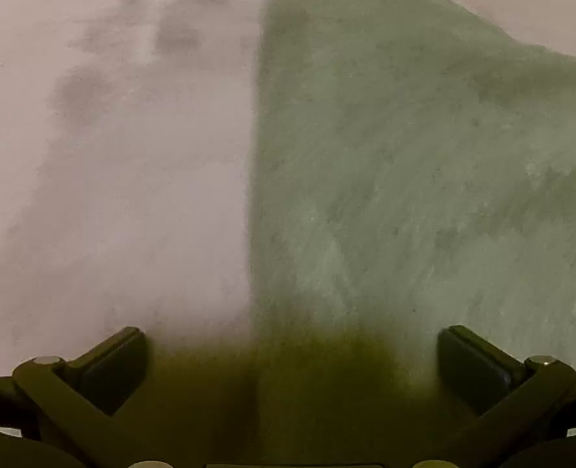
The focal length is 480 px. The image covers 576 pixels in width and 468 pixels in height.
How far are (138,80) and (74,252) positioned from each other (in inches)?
3.93

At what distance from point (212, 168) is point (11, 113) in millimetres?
111

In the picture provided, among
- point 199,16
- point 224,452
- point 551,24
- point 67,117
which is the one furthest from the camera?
point 551,24

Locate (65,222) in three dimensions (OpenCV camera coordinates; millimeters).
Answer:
(-93, -4, 188)

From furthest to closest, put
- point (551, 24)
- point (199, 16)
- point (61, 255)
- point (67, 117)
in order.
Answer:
point (551, 24)
point (199, 16)
point (67, 117)
point (61, 255)

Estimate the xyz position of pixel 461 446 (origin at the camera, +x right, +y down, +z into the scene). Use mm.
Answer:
(27, 33, 67)

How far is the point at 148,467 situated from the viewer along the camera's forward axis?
0.06m

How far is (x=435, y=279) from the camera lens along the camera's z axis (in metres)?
0.16

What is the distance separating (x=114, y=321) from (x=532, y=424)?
14.7cm

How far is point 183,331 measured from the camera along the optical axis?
0.17 meters

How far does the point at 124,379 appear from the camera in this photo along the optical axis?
12.4 centimetres

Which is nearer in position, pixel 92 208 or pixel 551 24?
pixel 92 208

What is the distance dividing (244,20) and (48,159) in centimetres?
14.2

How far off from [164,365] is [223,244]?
0.06 meters

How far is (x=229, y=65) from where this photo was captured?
0.25 metres

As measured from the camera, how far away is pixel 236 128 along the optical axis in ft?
0.74

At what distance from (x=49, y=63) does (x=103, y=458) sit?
23.2 centimetres

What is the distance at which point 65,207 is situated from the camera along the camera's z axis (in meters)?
0.19

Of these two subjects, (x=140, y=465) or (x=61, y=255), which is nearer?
(x=140, y=465)

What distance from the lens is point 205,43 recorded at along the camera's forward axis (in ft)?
0.83

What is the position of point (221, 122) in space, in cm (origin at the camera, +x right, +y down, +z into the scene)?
(-3.2, -5.3, 22.7)

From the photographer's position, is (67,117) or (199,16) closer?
(67,117)

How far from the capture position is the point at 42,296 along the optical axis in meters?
0.17
